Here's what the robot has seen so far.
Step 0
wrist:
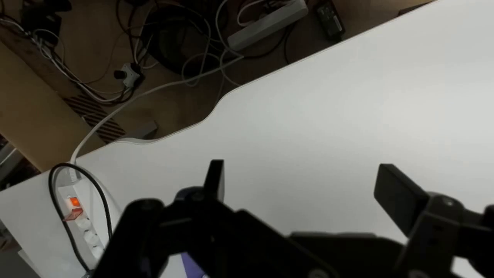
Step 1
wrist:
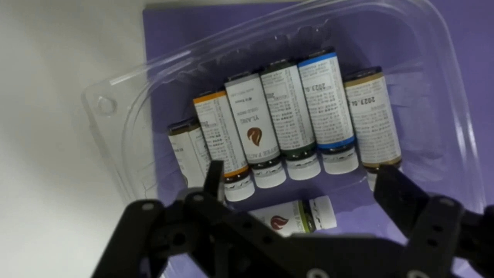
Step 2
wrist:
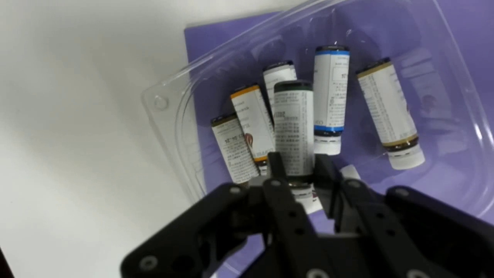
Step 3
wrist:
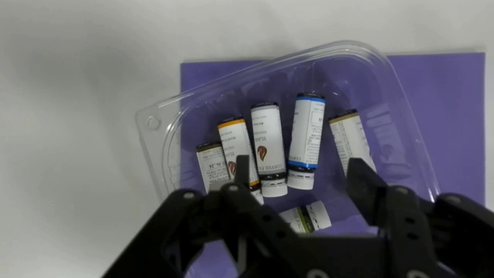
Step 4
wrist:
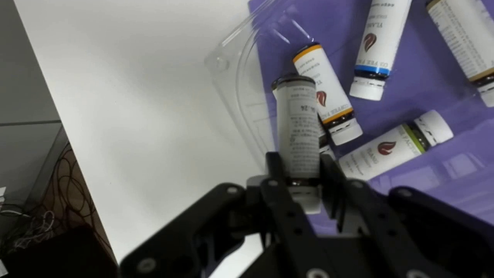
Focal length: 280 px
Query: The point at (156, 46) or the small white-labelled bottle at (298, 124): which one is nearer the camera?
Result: the small white-labelled bottle at (298, 124)
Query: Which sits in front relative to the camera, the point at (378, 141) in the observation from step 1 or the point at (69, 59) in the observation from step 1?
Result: the point at (378, 141) in the observation from step 1
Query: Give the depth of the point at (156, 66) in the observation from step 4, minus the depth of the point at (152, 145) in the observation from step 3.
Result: 5.9 centimeters
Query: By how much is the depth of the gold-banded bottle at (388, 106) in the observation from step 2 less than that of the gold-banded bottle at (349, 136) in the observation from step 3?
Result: 2.9 centimeters
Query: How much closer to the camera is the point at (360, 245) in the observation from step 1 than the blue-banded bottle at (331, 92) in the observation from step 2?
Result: 10.8 centimeters
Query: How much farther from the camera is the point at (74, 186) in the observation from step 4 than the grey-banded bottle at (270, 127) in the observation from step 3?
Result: 142.6 centimeters
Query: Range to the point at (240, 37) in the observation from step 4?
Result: around 26.0 centimeters
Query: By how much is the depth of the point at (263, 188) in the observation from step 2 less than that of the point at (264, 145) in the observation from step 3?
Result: 10.5 centimeters
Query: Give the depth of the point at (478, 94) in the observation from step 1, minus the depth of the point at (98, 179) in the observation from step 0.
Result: -41.9 centimeters
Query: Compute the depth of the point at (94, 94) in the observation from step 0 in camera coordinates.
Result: around 146.5 centimeters
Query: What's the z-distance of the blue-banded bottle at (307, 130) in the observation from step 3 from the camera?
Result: around 22.6 centimeters
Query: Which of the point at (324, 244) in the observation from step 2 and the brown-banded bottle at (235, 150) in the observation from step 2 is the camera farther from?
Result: the brown-banded bottle at (235, 150) in the observation from step 2
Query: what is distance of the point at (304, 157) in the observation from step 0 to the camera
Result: around 47.1 centimeters
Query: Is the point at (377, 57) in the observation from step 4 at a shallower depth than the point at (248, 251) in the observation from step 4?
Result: yes
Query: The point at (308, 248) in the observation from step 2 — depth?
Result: around 7.9 centimeters
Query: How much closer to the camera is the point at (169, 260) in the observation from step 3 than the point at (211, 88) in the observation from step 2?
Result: 15.7 centimeters
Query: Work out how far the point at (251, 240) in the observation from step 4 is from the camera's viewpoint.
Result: around 28.6 centimeters
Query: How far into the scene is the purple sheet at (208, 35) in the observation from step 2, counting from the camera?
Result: around 23.8 centimeters
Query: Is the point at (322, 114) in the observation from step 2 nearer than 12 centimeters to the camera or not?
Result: no
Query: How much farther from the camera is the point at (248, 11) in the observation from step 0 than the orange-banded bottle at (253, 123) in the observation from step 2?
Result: 93.2 centimeters
